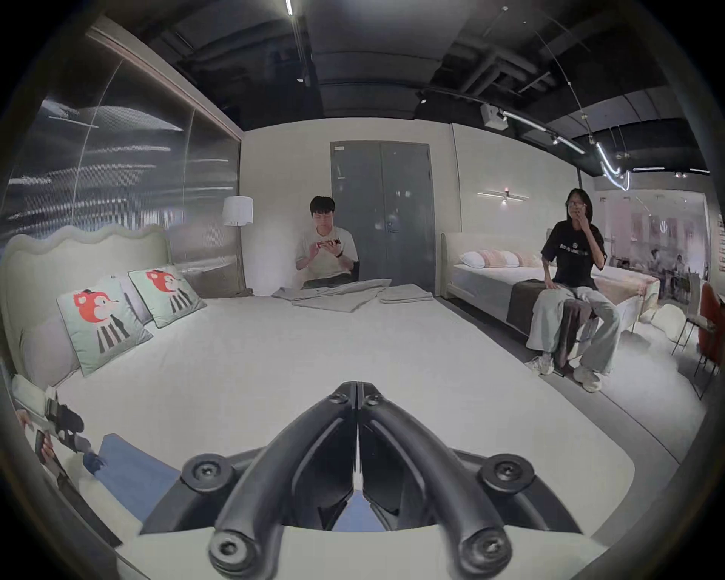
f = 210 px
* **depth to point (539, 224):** 295.1 cm
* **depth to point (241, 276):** 270.7 cm
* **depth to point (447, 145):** 264.6 cm
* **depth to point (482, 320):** 207.1 cm
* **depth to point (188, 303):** 102.3 cm
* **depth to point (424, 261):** 303.8 cm
